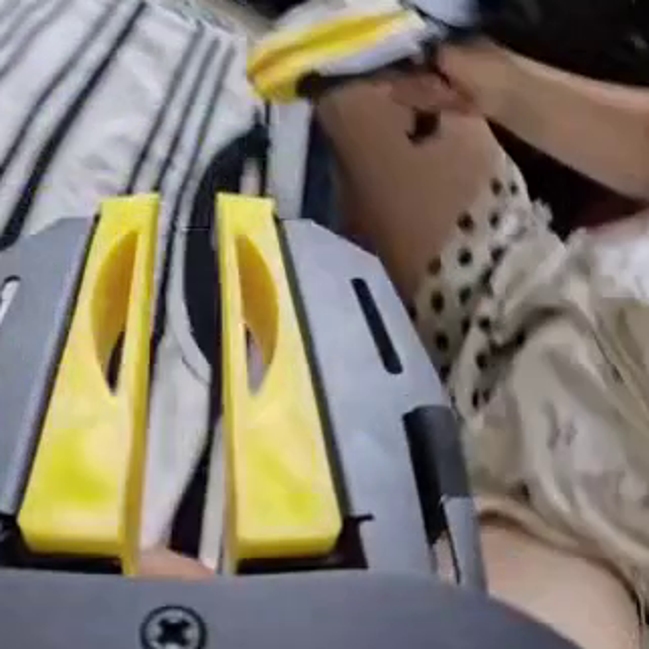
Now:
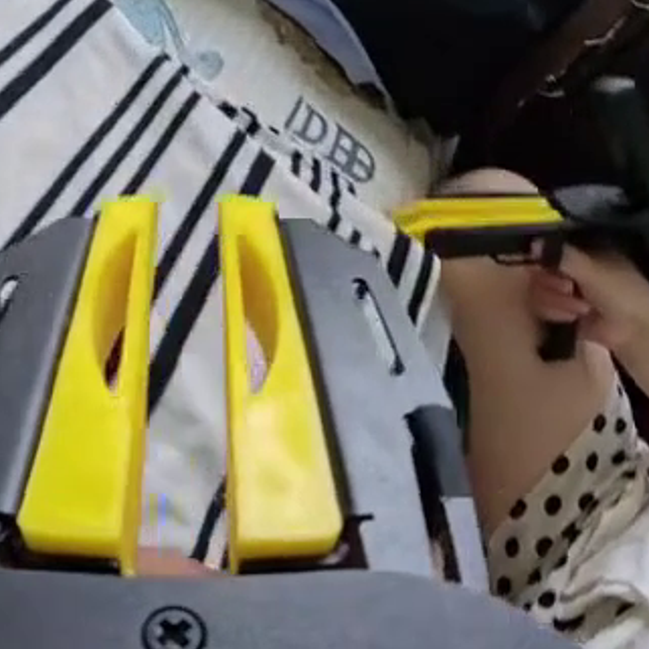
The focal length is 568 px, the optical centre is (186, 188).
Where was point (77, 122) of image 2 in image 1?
out of view
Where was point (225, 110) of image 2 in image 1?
out of view
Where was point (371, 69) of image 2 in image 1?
out of view
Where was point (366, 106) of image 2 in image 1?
out of view
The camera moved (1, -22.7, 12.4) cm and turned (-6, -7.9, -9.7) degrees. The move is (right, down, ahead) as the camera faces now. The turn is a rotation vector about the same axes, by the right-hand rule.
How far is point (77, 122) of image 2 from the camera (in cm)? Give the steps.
Same point in image 1: out of view, so can't triangulate
Depth by eye: about 38.7 cm
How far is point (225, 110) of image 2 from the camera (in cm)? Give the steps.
Same point in image 1: out of view, so can't triangulate
Depth by eye: about 45.5 cm
